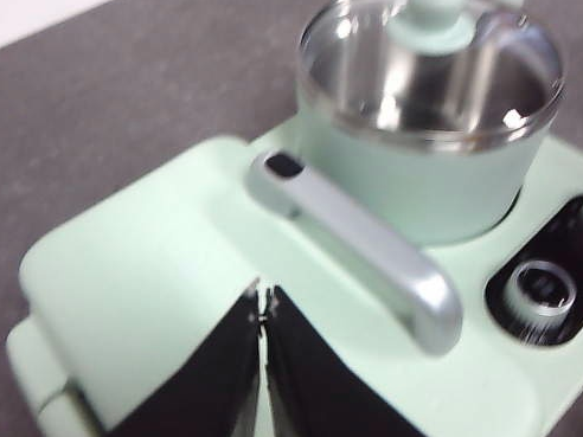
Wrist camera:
the flat green cover at pixel (149,295) sideways correction: Left 0.062 meters
the steamer at pixel (421,177) sideways correction: Right 0.085 meters
end effector to the flat green cover at pixel (149,295) axial: 0.143 meters
